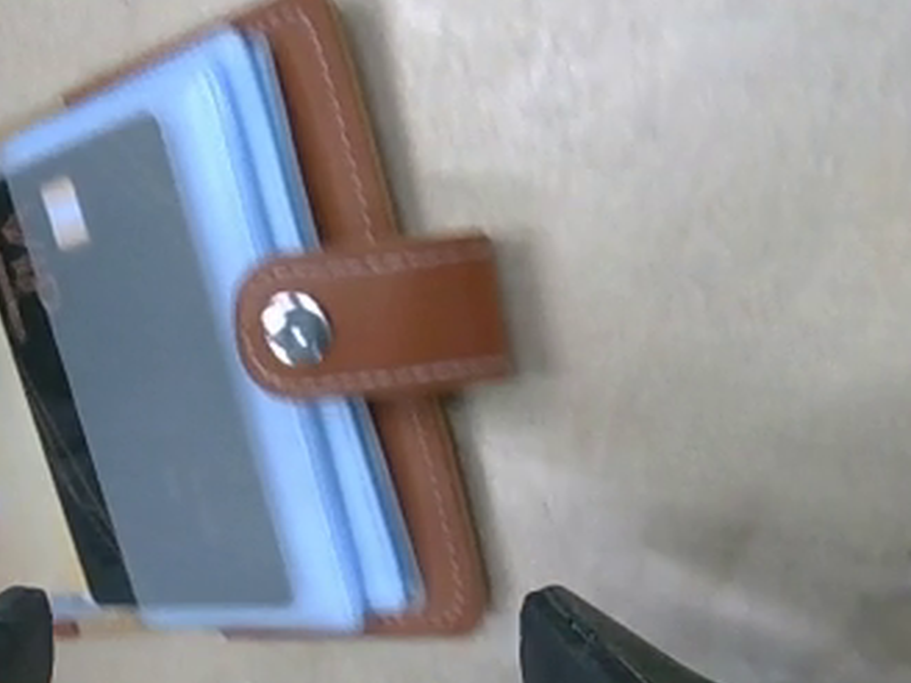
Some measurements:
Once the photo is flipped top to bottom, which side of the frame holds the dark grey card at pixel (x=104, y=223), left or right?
left
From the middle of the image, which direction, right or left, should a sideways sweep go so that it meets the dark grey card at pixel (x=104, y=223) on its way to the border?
left
